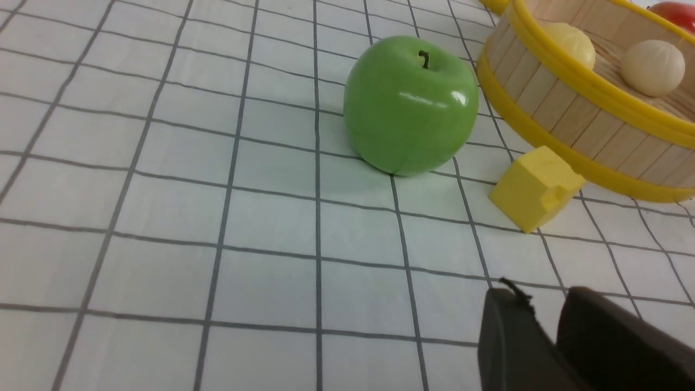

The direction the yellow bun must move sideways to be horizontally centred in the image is left.
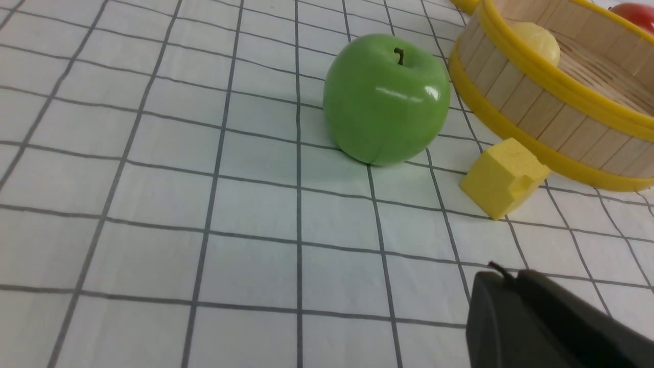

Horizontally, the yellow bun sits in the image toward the right.
